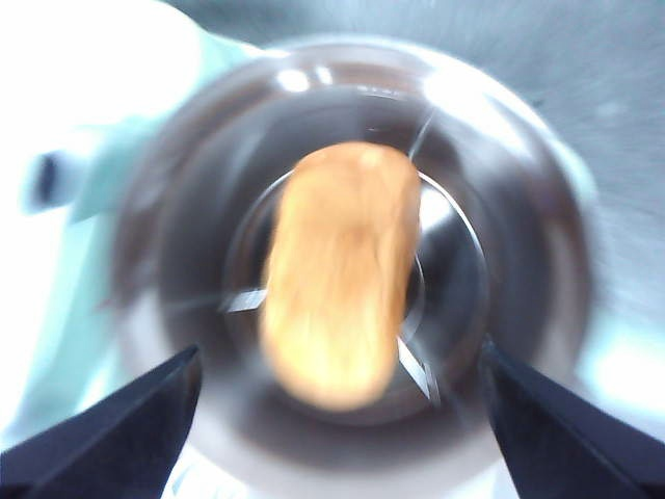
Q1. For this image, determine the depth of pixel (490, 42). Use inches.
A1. I'd estimate 10.6in.

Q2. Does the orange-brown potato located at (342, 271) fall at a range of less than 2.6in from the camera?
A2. No.

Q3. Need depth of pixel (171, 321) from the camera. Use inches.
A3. About 6.8in.

